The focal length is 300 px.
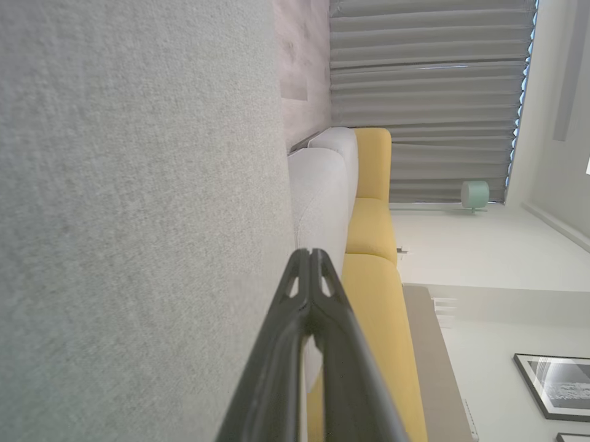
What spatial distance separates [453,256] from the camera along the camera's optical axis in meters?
2.35

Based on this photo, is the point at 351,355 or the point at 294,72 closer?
the point at 351,355

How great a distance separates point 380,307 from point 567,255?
2.01 meters

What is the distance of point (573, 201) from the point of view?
2.62m

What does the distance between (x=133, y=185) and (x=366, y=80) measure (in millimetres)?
3698

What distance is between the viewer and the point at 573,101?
2710mm

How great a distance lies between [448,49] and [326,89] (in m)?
1.34

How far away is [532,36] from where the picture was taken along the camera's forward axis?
2.85 m

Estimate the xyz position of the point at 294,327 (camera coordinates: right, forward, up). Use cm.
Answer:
(0.0, 7.1, -2.6)

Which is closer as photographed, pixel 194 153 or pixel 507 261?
pixel 194 153

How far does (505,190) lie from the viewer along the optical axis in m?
3.39

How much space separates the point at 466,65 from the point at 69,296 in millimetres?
3880

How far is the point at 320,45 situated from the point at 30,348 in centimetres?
313.9

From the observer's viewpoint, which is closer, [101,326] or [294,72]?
[101,326]

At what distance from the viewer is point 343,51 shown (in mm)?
3337

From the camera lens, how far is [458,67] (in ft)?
10.21

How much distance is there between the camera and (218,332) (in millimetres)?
206

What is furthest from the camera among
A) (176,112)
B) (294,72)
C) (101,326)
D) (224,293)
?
(294,72)

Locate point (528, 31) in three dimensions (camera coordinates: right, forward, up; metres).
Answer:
(2.305, 2.854, 1.880)

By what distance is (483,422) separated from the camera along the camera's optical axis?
131.2 centimetres

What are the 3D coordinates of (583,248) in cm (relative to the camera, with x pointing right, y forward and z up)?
(236.7, 229.7, -22.5)

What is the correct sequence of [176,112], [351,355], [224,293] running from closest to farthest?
[351,355]
[176,112]
[224,293]

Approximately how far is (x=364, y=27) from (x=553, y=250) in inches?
110.52
